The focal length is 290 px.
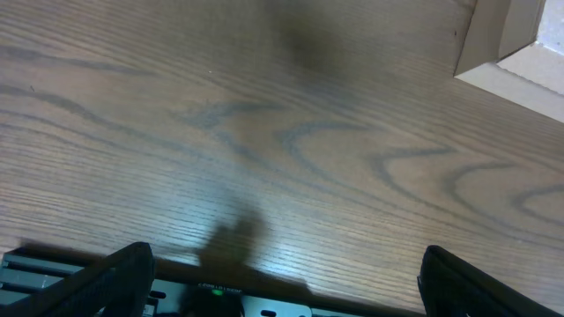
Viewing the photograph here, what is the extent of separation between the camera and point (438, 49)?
0.351 m

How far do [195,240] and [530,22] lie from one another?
39.0 cm

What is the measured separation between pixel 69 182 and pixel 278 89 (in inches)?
9.58

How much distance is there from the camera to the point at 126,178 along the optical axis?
0.991ft

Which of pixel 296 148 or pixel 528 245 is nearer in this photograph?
pixel 296 148

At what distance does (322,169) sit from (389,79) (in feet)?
0.446

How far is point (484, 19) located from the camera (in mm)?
329

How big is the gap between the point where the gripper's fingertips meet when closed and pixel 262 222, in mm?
227

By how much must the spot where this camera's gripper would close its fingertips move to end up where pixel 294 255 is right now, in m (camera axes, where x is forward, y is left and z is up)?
(0.225, -0.013, -0.075)

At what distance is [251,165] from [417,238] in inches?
8.43

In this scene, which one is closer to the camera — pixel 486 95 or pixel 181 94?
pixel 181 94

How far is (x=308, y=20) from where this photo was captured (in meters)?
0.333

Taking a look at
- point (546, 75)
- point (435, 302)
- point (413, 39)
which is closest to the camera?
point (435, 302)

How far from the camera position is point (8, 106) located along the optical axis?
0.955ft

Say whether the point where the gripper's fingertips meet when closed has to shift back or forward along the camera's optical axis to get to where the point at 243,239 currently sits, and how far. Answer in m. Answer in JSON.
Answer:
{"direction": "forward", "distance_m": 0.219}

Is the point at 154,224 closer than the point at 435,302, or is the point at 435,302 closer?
the point at 435,302

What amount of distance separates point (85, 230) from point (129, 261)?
0.893ft

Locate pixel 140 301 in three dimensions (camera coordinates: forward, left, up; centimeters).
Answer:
(9.0, 4.6, -4.5)

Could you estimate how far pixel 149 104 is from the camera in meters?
0.308

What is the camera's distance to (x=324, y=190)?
1.074 feet

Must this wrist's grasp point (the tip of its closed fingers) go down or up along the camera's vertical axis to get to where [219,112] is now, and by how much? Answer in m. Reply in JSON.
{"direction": "up", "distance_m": 0.085}

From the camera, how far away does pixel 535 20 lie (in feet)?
0.839

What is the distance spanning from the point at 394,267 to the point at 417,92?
0.693 ft

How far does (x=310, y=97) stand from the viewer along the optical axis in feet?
1.080

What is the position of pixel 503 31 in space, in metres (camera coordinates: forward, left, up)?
(0.290, -0.225, 0.131)

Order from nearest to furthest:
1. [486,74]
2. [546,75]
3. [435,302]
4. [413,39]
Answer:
1. [435,302]
2. [546,75]
3. [486,74]
4. [413,39]

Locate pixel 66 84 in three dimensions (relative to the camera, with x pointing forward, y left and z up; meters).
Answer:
(0.298, 0.229, 0.078)
